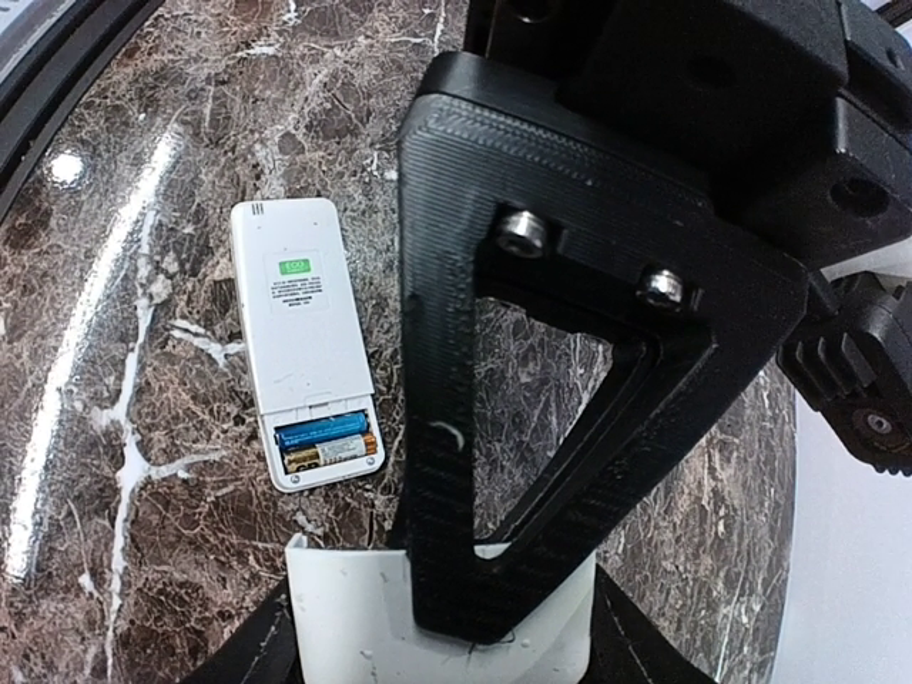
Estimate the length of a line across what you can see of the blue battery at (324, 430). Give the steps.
Actual size ≈ 4.2 cm
Endpoints: (275, 441), (366, 422)
Apparent size = √((366 − 275)² + (441 − 422)²) = 93 px
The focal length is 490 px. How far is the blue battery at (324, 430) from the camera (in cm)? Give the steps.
Distance = focal length × actual size ÷ apparent size = 490 × 4.2 ÷ 93 = 22.1 cm
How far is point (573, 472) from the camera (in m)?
0.073
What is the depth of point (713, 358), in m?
0.063
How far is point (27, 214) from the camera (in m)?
0.175
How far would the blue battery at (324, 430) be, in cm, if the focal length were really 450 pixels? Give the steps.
Distance = focal length × actual size ÷ apparent size = 450 × 4.2 ÷ 93 = 20.3 cm
